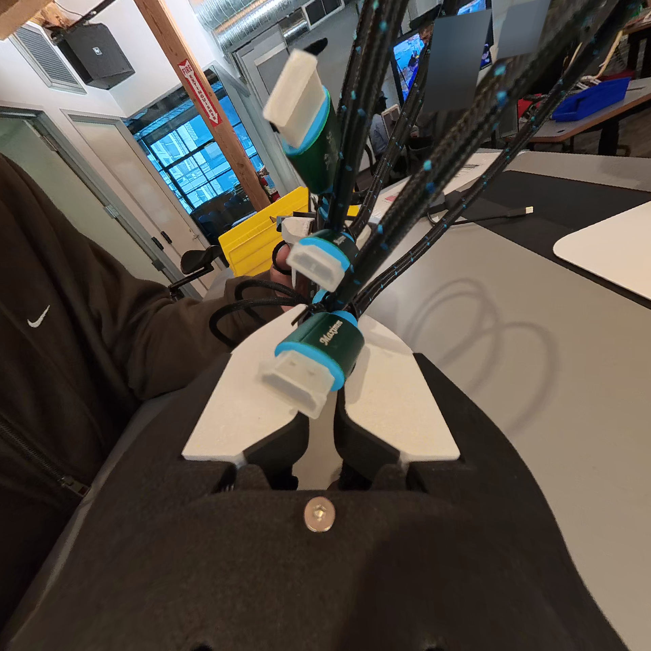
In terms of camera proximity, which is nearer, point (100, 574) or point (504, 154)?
point (100, 574)

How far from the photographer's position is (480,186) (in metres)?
0.156

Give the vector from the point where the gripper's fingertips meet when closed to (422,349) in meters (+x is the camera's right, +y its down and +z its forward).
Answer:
(0.094, 0.031, 0.116)

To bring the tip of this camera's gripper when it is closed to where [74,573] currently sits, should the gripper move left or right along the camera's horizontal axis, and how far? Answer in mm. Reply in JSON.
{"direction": "left", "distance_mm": 41}

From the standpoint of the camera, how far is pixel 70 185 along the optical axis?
265.3cm

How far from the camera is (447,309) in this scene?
0.286 metres

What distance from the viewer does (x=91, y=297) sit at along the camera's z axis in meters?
0.343

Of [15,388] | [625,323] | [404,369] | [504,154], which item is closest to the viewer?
[404,369]

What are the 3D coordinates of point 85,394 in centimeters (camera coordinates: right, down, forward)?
(-29.2, 8.4, 33.2)

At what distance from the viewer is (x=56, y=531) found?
0.284 metres

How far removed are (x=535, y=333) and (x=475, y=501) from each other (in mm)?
219

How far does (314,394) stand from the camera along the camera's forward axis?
65mm

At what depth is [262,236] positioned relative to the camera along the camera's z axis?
1.647 ft

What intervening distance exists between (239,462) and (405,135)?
0.526 feet

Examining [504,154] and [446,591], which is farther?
[504,154]

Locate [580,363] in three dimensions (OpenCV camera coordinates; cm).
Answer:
(17.8, 2.6, 19.0)

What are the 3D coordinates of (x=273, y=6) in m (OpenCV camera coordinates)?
(-0.701, -4.327, 3.702)

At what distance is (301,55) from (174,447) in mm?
96

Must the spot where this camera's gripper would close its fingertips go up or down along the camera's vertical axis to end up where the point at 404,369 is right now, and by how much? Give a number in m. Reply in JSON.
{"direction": "down", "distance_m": 0.022}

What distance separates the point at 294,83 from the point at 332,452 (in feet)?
0.732

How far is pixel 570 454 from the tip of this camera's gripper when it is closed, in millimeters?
163

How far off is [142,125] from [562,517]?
5.366 metres

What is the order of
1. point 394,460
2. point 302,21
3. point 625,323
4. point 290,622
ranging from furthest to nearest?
point 302,21 > point 625,323 > point 394,460 > point 290,622

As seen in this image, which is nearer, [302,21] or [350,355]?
[350,355]

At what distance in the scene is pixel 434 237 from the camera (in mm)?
171

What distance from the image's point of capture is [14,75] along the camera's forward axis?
231.5 cm

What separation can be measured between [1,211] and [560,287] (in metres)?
0.551
